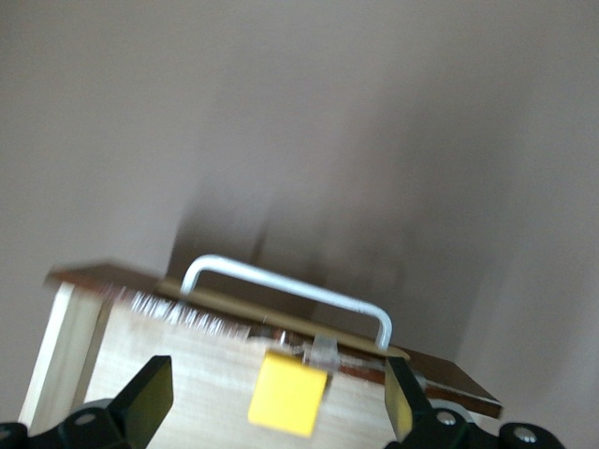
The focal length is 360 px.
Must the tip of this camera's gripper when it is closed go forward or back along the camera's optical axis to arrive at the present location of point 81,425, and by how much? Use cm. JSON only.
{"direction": "back", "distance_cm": 6.2}

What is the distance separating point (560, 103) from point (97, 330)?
533 mm

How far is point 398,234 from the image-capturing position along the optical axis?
42.4 centimetres

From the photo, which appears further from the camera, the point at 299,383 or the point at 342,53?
the point at 342,53

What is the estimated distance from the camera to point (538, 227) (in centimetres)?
42.2

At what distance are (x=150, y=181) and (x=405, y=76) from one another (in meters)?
0.32

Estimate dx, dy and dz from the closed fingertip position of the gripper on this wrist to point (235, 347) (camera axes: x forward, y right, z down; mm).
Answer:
(147, -47, 40)

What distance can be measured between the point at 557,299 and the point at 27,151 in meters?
0.65

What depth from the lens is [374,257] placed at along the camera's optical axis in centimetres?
42.6

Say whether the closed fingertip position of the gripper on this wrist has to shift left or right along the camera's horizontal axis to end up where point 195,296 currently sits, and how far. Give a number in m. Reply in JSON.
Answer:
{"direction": "left", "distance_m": 0.077}

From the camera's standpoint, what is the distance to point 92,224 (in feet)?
1.39

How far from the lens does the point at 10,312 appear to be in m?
0.43

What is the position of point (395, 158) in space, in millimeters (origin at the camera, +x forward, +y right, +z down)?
(417, 107, -81)

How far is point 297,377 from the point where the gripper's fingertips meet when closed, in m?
0.13

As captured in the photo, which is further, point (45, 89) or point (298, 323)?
point (45, 89)

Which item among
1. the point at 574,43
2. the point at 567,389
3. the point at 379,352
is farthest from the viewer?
the point at 567,389

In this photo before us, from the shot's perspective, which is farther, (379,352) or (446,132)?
(446,132)

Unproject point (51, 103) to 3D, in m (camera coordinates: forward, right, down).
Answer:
(0.412, -0.288, -0.144)

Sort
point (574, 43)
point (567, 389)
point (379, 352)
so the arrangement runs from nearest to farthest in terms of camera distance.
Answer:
point (379, 352), point (574, 43), point (567, 389)

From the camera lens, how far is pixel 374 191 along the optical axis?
42.0cm

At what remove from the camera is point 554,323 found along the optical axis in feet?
1.41

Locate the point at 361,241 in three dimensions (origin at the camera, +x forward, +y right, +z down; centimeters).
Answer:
(42.5, 6.9, 1.6)

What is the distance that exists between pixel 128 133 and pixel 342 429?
1.259 feet

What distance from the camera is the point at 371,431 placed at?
1.052ft

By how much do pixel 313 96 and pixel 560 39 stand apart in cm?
28.5

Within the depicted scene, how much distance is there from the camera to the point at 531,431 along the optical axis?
0.307ft

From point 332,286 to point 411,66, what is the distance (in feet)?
0.88
